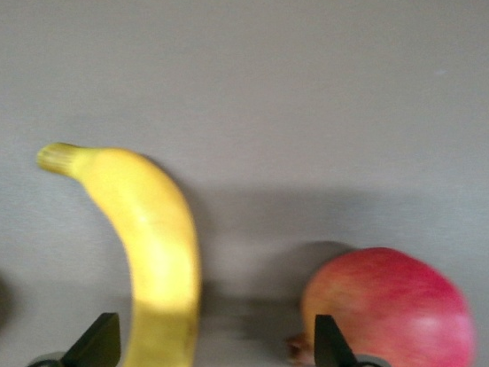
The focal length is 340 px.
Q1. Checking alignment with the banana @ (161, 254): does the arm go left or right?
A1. I'm going with left.

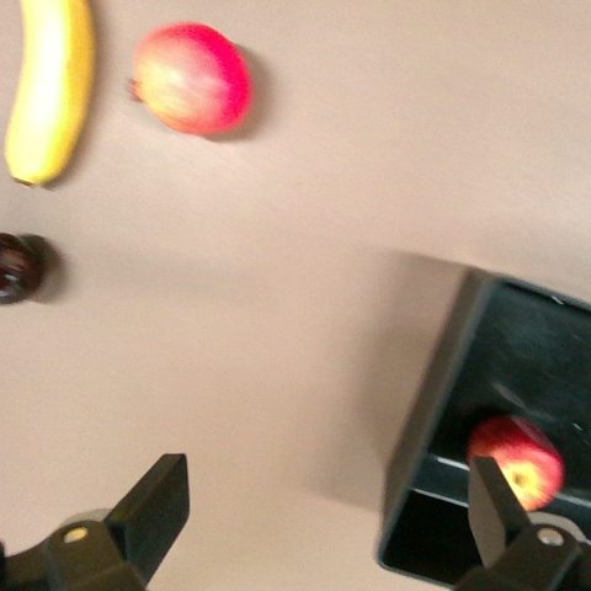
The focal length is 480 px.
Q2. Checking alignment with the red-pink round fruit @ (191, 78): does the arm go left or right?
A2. I'm going with left.

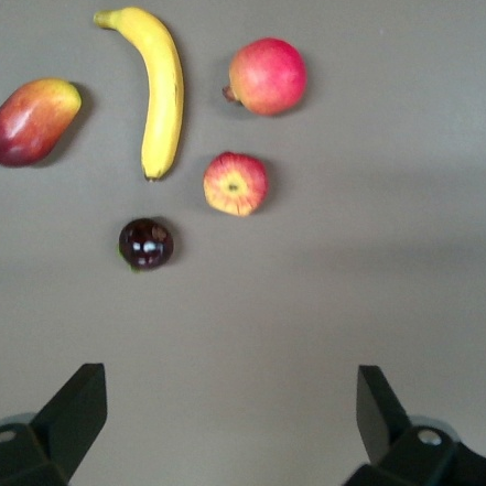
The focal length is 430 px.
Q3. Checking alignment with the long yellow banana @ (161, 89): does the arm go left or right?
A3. I'm going with left.

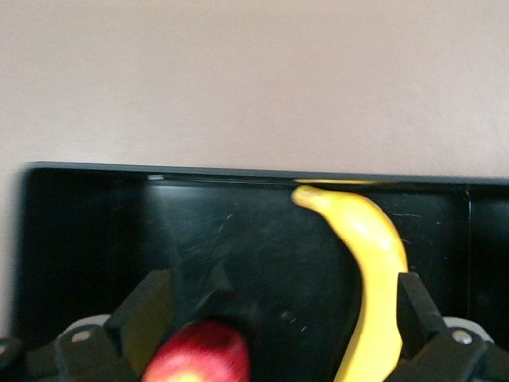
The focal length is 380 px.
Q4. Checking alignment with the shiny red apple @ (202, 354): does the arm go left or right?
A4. I'm going with left.

